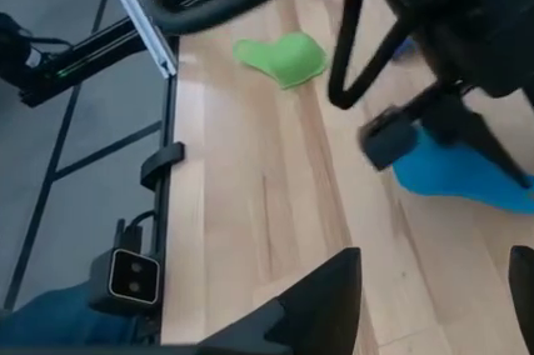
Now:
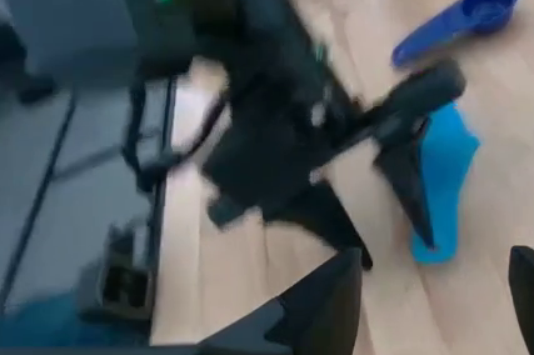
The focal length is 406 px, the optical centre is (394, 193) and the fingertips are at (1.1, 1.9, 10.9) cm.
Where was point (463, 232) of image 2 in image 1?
[458, 219]
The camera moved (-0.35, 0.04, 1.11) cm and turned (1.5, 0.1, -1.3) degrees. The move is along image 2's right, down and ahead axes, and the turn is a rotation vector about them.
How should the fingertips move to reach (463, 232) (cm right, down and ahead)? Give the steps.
Same point in image 1: (458, 219)
Lens distortion: small
With the camera's turn undone = (458, 219) rotated by (-1.5, -0.1, 1.3) degrees = (457, 231)
Shift in x = 457 − 463 = -6 px, too small to triangulate
Depth by eye ≈ 28.6 cm
Right of the camera = (x − centre x) × depth ÷ focal length = (463 − 394) × 28.6 ÷ 406 = 4.9 cm
Down from the camera = (y − centre y) × depth ÷ focal length = (232 − 193) × 28.6 ÷ 406 = 2.7 cm
From the fingertips = (right, down, depth) − fingertips = (4.9, 2.7, 28.6) − (1.1, 1.9, 10.9) = (3.8, 0.8, 17.7) cm
Between the fingers? no
